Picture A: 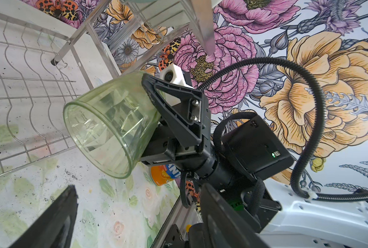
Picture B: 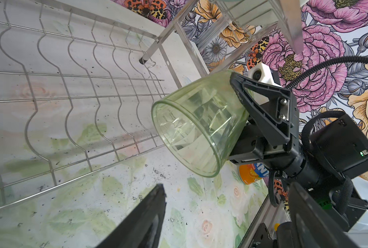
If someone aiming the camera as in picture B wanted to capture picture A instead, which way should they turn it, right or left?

right

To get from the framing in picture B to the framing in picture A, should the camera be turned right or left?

right

